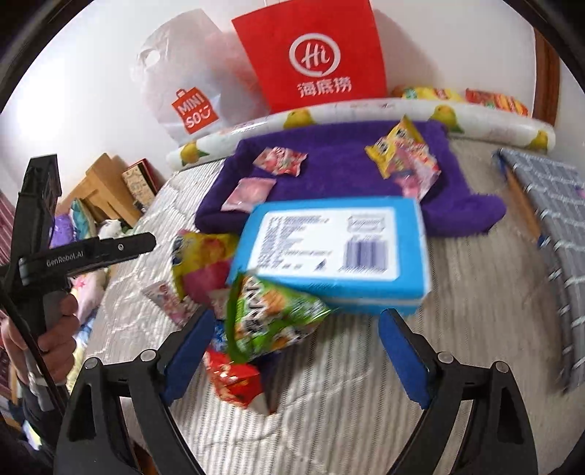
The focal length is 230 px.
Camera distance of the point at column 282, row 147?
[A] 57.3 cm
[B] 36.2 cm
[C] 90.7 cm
B
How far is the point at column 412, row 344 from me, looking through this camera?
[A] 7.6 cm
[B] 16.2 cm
A
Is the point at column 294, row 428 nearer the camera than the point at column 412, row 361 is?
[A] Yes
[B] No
B
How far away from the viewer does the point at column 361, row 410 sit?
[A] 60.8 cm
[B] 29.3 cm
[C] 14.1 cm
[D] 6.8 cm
C
